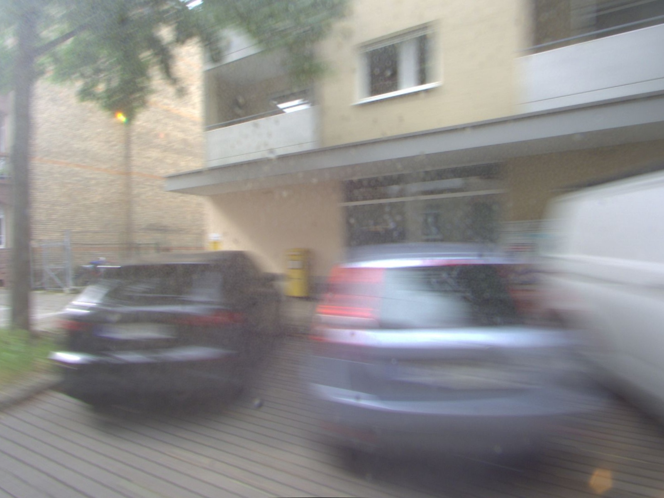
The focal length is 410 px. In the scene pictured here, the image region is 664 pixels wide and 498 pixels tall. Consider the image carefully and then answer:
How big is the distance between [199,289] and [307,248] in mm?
7167

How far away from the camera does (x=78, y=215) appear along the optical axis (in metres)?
17.5

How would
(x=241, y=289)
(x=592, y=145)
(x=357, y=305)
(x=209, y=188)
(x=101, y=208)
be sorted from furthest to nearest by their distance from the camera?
(x=101, y=208) > (x=209, y=188) > (x=592, y=145) > (x=241, y=289) > (x=357, y=305)

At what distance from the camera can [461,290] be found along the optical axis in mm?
3658

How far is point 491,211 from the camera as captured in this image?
8.61 m

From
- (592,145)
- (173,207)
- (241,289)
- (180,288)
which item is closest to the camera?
(180,288)

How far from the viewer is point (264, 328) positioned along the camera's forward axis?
7085mm

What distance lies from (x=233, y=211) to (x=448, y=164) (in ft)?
20.7

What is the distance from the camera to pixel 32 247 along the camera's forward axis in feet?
21.3

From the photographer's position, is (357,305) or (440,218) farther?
(440,218)

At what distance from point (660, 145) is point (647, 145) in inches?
6.9

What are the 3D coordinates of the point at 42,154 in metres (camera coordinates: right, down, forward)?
(-11.86, -3.72, 16.36)

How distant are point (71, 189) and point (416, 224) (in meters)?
15.5

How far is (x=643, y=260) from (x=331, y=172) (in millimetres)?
6758

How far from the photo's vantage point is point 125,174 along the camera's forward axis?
19509mm

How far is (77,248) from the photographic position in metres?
17.5

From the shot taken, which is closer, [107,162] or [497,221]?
[497,221]

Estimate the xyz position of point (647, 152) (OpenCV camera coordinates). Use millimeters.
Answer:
(5491, -1615, 7327)

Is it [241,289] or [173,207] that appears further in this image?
[173,207]

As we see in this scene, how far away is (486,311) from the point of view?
2.81 metres

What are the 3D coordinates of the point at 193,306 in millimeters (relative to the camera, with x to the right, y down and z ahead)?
(-1172, 468, 3393)

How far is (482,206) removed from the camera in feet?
28.6

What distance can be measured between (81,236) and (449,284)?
60.7ft
